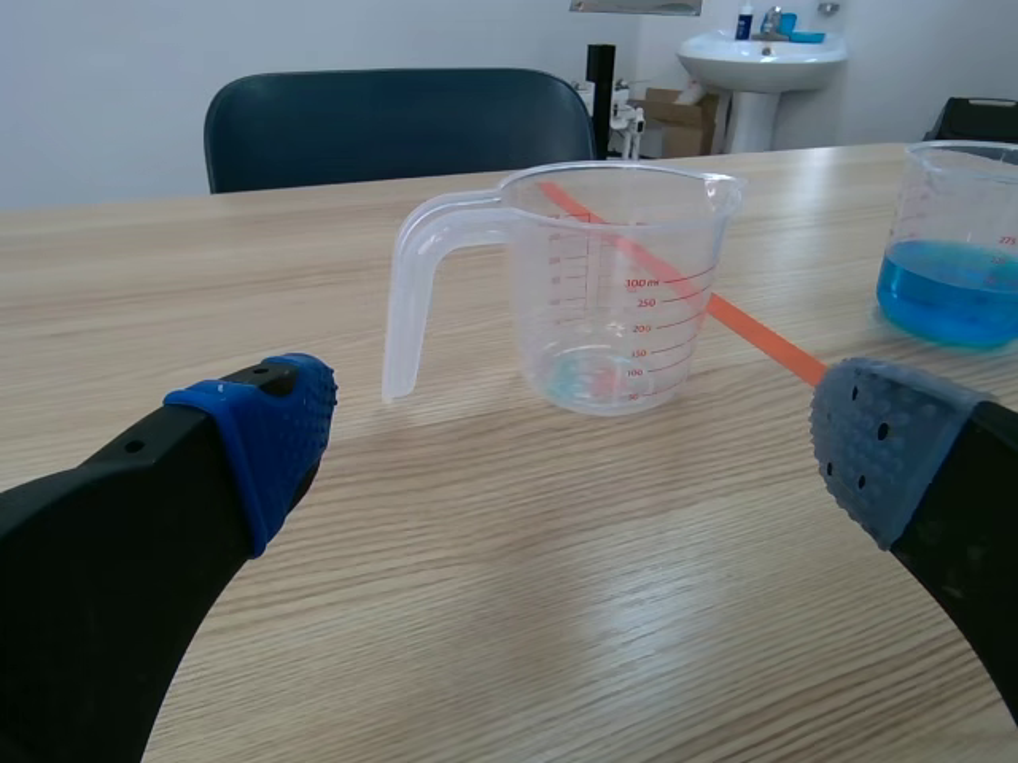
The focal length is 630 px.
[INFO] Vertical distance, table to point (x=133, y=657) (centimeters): 9.2
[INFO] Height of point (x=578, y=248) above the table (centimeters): 7.9
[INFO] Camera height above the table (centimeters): 15.6
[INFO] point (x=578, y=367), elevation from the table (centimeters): 2.4
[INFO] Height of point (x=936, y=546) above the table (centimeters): 9.1
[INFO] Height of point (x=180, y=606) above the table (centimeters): 8.9
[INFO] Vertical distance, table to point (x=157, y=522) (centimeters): 10.2
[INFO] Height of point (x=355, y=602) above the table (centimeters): 0.0
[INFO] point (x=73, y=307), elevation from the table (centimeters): 0.0
